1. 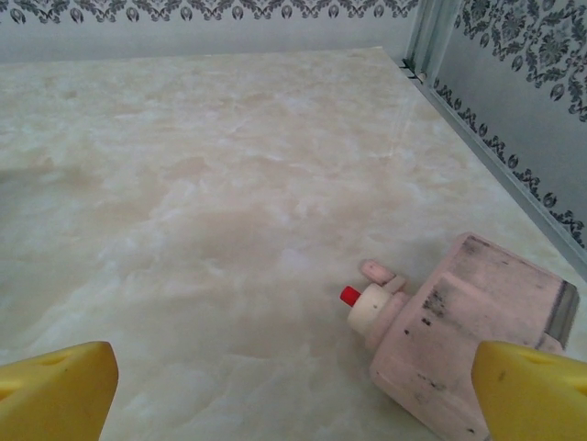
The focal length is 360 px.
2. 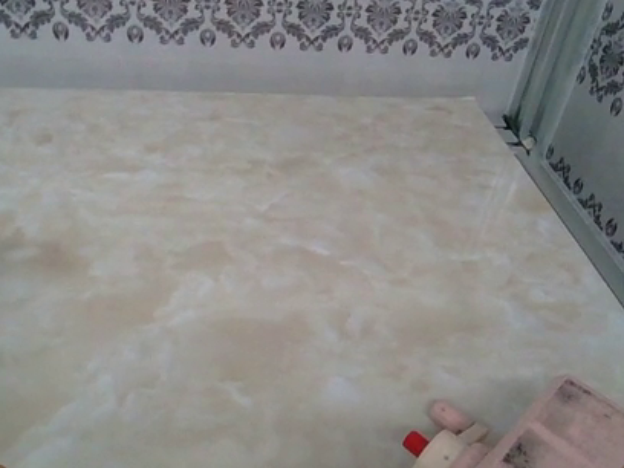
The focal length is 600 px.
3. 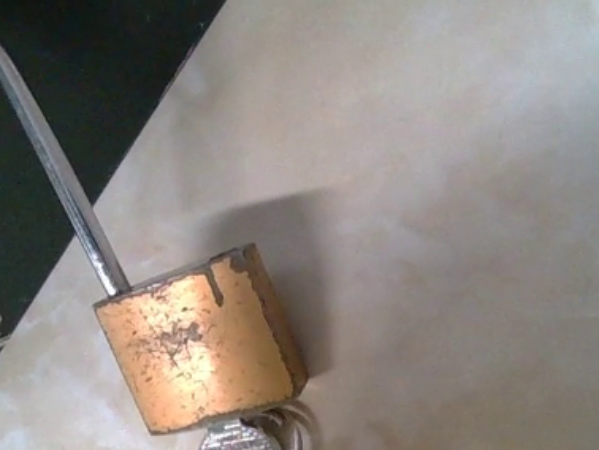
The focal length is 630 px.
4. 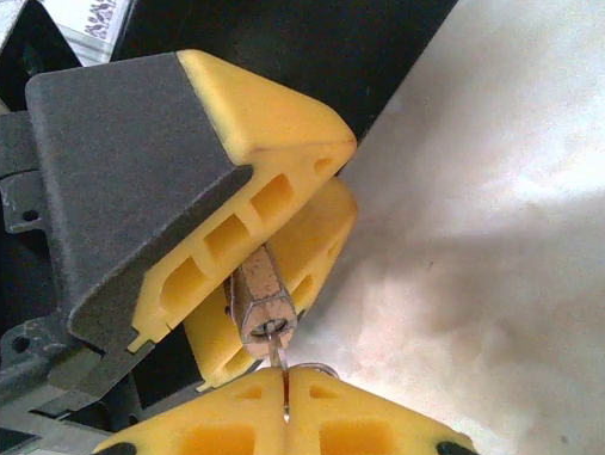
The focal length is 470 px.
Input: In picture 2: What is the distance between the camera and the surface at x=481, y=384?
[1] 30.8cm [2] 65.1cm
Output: 1
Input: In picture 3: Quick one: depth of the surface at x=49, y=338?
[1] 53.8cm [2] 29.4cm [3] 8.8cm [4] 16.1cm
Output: 4
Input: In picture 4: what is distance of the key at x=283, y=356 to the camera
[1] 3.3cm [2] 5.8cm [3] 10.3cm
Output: 3
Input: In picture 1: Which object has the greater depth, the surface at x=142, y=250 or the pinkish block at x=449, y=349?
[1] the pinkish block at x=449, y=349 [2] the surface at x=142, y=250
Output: 2
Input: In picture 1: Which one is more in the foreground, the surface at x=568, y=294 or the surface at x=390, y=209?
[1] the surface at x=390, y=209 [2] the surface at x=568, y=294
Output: 2
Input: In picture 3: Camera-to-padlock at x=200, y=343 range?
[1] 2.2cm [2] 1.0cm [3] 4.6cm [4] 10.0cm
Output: 4
